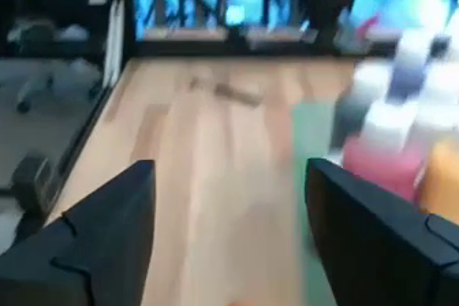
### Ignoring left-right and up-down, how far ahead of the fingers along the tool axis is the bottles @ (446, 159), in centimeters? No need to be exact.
Roughly 15 cm

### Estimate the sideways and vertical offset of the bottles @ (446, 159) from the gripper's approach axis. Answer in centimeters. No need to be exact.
15 cm to the right and 7 cm down

